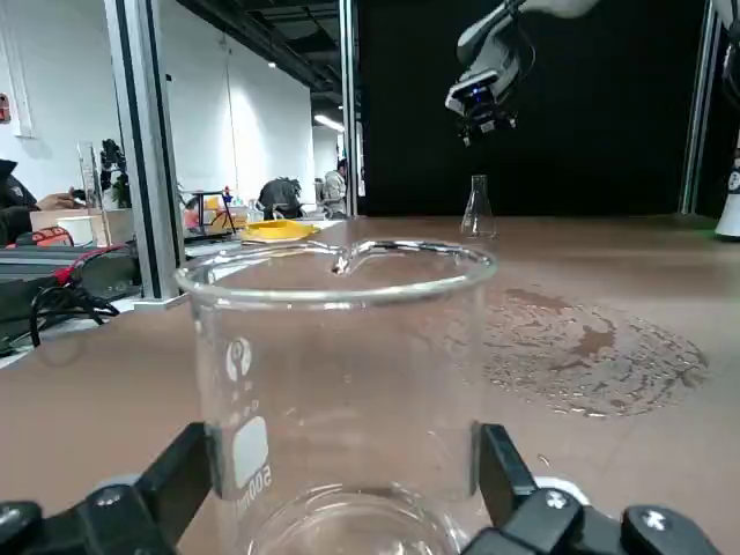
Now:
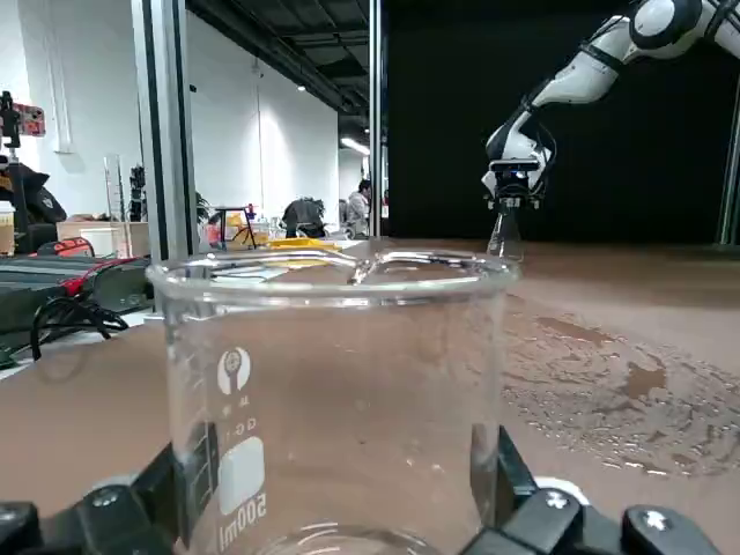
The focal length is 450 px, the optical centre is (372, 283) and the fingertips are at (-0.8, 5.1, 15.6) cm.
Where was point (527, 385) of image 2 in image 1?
[493, 349]
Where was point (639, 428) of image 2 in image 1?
[586, 380]
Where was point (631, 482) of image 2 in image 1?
[575, 425]
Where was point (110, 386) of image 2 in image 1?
[111, 367]
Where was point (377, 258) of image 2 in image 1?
[357, 245]
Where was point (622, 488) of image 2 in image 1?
[567, 430]
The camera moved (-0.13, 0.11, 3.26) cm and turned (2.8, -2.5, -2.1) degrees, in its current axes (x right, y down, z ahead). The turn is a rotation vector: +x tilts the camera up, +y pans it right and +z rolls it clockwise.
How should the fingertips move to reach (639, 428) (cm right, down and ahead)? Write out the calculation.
Same point in image 1: (586, 380)
Lens distortion: small
Corrected for the turn = (586, 380) rotated by (-2.8, 2.5, 2.1) degrees = (609, 414)
Parallax in x = 609 − 639 = -30 px
Pixels from centre = 609 − 372 = 237 px
Depth = (focal length × move right − pixels from centre × move ahead) / parallax = (450 × (-0.13) − 237 × 3.26) / (-30) = (-58.5 − 772.62) / (-30) = -831.12 / (-30) = 27.7 cm
Right of the camera ≈ 16.7 cm
Down from the camera ≈ 9.0 cm
From the fingertips = (right, down, depth) − fingertips = (16.7, 9.0, 27.7) − (-0.8, 5.1, 15.6) = (17.5, 3.9, 12.1) cm
Between the fingers? no
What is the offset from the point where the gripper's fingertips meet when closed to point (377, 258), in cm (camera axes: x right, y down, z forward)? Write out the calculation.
Same point in image 1: (357, 245)
Lens distortion: small
Corrected for the turn = (357, 245) rotated by (-2.8, 2.5, 2.1) degrees = (378, 267)
Parallax in y = 267 − 258 = 9 px, too small to triangulate
Estimated depth ≈ 20.5 cm
Right of the camera = (x − centre x) × depth / focal length = (377 − 372) × 20.5 / 450 = 0.2 cm
Down from the camera = (y − centre y) × depth / focal length = (258 − 283) × 20.5 / 450 = -1.1 cm
From the fingertips = (right, down, depth) − fingertips = (0.2, -1.1, 20.5) − (-0.8, 5.1, 15.6) = (1.0, -6.2, 4.9) cm
Between the fingers? no
